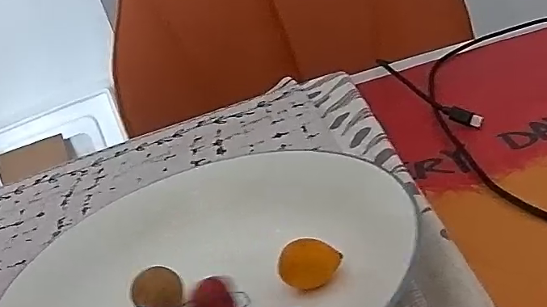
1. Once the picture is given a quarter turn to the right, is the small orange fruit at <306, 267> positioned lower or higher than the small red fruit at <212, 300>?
lower
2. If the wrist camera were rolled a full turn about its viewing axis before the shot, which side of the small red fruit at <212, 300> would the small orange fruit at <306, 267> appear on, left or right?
right
